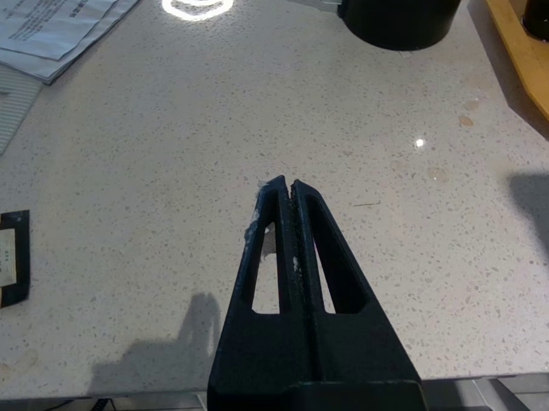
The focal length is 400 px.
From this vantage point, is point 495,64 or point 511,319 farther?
point 495,64

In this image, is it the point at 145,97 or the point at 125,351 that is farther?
the point at 145,97

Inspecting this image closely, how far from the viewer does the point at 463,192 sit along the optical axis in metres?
0.369

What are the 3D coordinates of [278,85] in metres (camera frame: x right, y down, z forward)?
(0.004, -0.131, 0.428)

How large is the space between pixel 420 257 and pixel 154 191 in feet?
0.784

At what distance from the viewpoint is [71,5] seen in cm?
47.0

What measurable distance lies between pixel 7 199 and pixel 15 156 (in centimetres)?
4.8

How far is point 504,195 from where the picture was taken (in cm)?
37.0

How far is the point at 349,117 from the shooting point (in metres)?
0.409

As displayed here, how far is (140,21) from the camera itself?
1.536 ft

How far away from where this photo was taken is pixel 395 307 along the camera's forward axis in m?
0.315

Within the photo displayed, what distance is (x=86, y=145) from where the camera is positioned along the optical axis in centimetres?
37.8

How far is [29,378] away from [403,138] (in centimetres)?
38.3

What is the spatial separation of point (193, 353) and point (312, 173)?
7.49 inches

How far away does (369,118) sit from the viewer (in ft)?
1.344

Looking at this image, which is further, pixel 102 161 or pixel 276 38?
pixel 276 38

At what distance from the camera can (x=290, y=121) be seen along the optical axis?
0.403 m

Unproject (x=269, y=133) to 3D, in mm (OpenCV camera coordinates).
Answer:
(-5, -72, 394)

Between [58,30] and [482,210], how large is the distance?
49.4cm

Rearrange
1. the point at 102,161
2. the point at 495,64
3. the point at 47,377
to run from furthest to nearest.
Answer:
the point at 495,64 → the point at 102,161 → the point at 47,377

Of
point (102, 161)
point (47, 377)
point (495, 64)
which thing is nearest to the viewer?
point (47, 377)

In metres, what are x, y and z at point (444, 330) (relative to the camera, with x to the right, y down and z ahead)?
(0.130, 0.096, 0.308)

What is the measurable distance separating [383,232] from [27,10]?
0.489 meters
